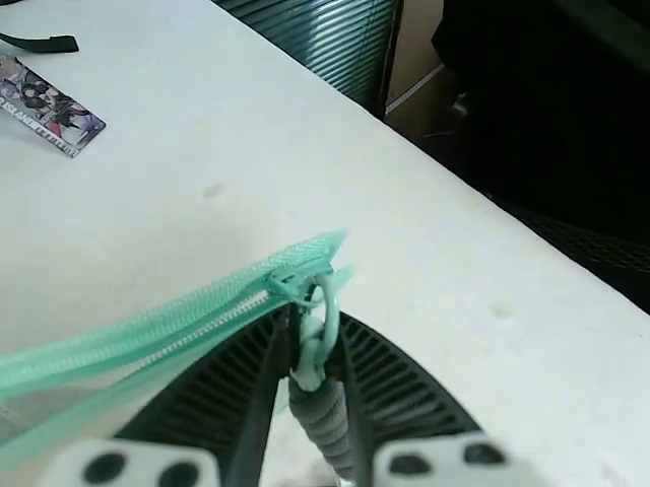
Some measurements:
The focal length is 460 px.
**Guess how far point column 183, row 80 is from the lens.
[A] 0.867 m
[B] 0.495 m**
[B] 0.495 m

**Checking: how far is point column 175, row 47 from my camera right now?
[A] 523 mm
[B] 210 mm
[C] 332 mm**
[A] 523 mm

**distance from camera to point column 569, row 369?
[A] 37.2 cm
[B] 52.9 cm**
[A] 37.2 cm

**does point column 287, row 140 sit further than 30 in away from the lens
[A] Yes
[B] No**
[B] No

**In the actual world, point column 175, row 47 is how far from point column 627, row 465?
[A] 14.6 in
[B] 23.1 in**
[B] 23.1 in

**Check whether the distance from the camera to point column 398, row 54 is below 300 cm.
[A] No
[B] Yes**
[B] Yes

